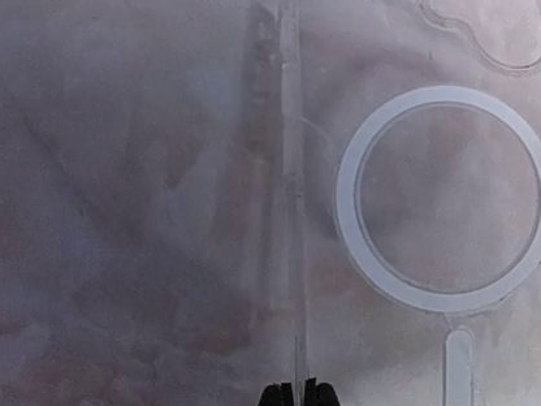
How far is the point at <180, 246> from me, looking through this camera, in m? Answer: Roughly 0.109 m.
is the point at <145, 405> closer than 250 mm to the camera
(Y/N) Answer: Y
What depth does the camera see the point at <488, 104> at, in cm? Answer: Roughly 13.3 cm.
